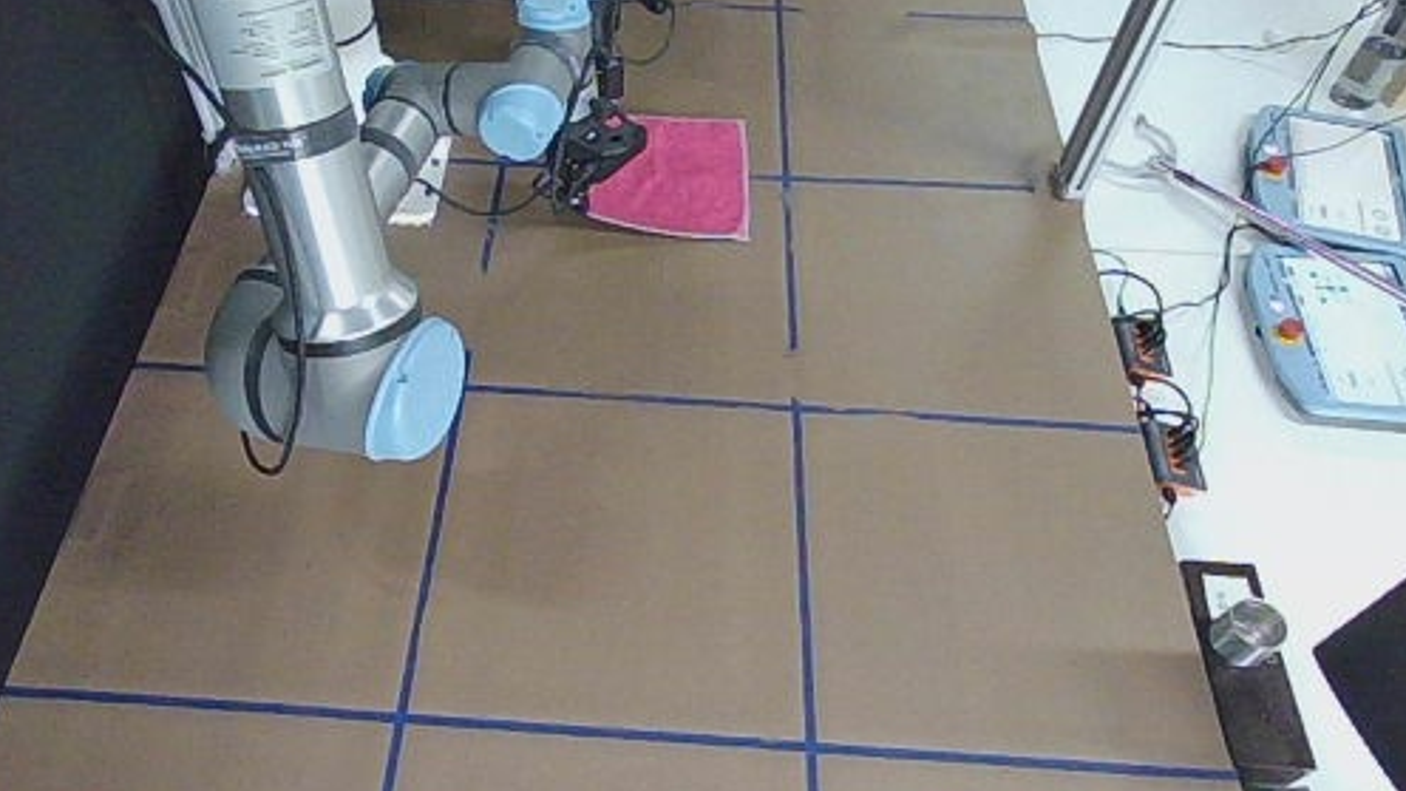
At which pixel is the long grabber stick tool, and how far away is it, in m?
(1169, 160), 1.618 m
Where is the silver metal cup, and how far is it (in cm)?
(1251, 630), 108.6 cm
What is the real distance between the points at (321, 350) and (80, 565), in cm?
51.9
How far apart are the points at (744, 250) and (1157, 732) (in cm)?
73.1
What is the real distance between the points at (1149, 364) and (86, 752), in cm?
132.5
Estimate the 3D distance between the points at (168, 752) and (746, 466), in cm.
66.5
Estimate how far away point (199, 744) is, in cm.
100.6
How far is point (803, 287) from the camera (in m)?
1.347
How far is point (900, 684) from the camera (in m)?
1.040
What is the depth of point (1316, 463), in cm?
131.1
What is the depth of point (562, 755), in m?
1.001
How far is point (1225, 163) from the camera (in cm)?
163.7
